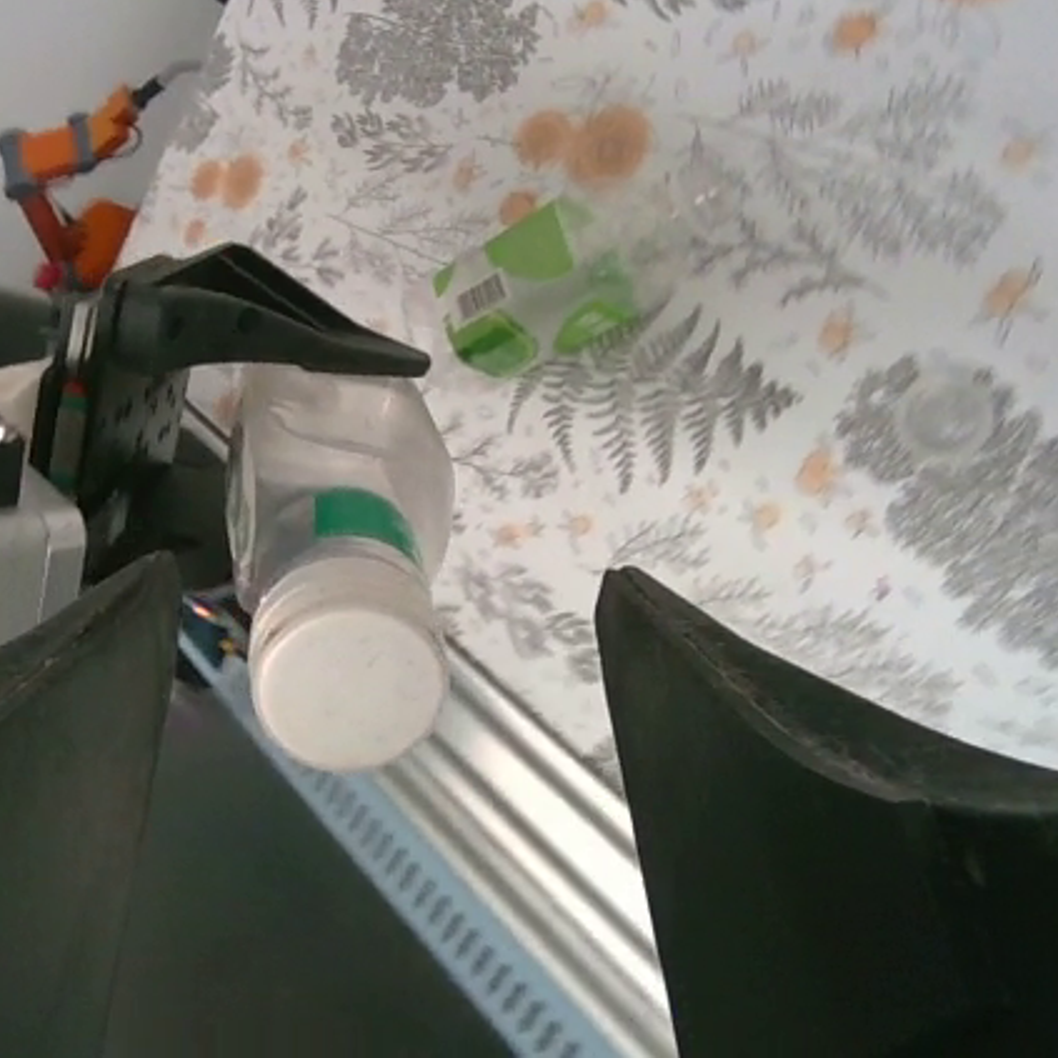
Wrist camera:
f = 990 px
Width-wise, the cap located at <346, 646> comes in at 3.8 cm.
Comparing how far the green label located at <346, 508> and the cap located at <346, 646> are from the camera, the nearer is the cap.
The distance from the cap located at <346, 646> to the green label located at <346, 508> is 4.7 cm.
